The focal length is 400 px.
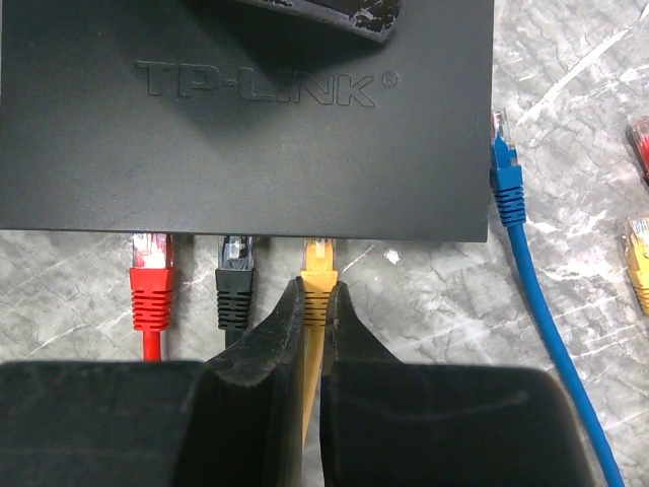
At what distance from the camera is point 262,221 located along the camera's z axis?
130 mm

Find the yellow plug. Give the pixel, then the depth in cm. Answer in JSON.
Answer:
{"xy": [318, 262], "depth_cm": 14.8}

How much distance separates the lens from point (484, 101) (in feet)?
0.450

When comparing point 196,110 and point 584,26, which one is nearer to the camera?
point 196,110

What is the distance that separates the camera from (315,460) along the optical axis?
2.76 inches

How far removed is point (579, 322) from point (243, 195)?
14.7cm

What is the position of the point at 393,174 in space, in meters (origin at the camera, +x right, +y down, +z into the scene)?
(0.021, -0.023, 0.134)

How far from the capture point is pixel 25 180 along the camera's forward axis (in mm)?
123

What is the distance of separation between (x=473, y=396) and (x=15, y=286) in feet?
0.567

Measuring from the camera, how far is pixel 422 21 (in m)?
0.134

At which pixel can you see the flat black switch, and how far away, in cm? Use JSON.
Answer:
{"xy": [242, 113], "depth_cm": 12.9}

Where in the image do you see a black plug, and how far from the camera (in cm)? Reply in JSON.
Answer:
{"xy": [236, 265], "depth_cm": 14.2}

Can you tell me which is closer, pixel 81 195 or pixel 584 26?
pixel 81 195

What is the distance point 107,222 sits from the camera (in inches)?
4.95

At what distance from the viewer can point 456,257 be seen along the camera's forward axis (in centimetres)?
16.2

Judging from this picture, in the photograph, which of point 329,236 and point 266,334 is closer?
point 266,334

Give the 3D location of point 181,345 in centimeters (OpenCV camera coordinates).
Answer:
(-5.8, 4.0, 15.2)

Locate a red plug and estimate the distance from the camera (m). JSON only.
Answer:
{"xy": [153, 272], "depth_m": 0.137}

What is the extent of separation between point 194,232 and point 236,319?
0.119ft

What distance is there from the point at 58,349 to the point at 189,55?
117 millimetres

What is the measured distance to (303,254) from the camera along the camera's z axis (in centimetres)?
15.5
